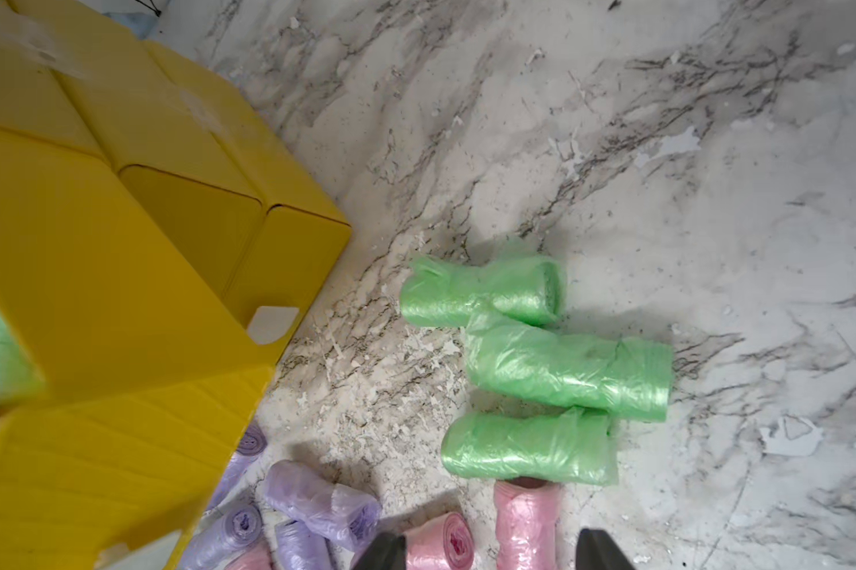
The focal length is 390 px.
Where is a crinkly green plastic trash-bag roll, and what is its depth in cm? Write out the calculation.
Position in the image: (529, 362)
Edges: (466, 346), (670, 385)
Size in the image = √((670 − 466)² + (385 − 346)²) = 208 px
Actual size ≈ 11.1 cm
Distance from the camera = focal length × actual size / size in the image = 390 × 11.1 / 208 = 20.8 cm
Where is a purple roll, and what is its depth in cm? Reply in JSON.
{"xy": [337, 510], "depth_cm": 28.8}
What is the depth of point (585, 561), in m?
0.09
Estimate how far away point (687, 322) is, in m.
0.21
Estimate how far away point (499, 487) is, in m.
0.23
